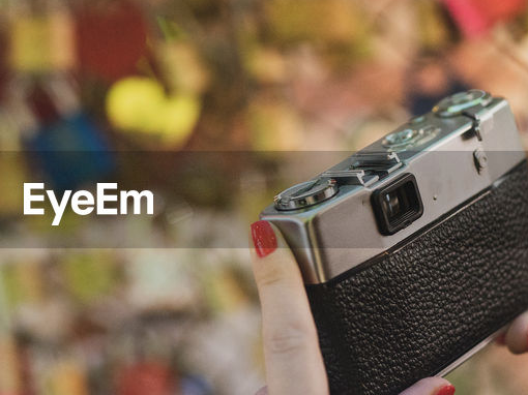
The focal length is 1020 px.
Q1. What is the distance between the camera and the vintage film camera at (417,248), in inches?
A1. Close to 13.5 inches.

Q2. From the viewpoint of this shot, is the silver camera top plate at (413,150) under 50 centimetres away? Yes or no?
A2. Yes.

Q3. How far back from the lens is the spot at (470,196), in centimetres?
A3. Roughly 36.2 centimetres from the viewpoint.

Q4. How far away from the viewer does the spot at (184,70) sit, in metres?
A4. Roughly 0.570 metres.

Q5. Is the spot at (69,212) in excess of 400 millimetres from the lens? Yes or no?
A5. Yes.

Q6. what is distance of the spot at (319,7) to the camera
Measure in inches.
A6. The camera is 21.7 inches from the spot at (319,7).

